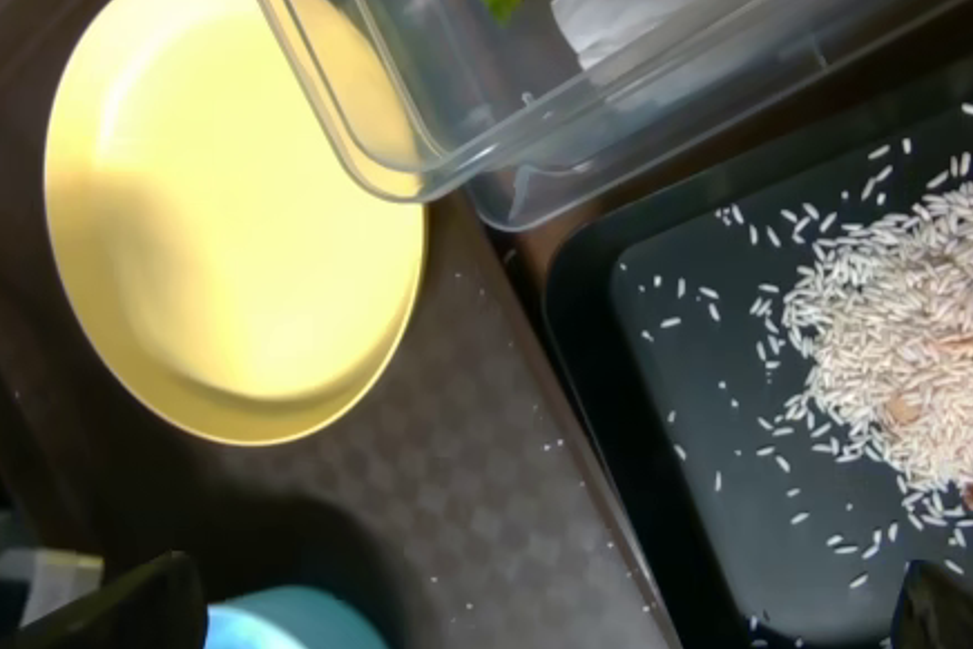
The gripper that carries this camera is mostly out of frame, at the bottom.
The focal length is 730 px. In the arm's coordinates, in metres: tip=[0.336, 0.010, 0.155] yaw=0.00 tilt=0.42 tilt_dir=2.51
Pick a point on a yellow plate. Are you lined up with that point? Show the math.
Yellow plate: at (242, 266)
Going straight down, the gripper lands at: (707, 378)
Offset right in the image ≈ -0.194 m
Offset up in the image ≈ 0.033 m
Image right, in the arm's axes = (cos(yaw), sin(yaw)) = (cos(0.00), sin(0.00)) = (1.000, 0.000)
Image up, in the arm's axes = (-sin(yaw), cos(yaw)) = (0.000, 1.000)
Move = offset right * image right + offset up * image up = -0.194 * (1.000, 0.000) + 0.033 * (0.000, 1.000) = (-0.194, 0.033) m
Goal = tip + move = (0.336, 0.010) + (-0.194, 0.033) = (0.142, 0.043) m
Length of the move = sqrt((-0.194)^2 + 0.033^2) = 0.197 m
Lined up (within 0.02 m)? 0.197 >= 0.02, so no
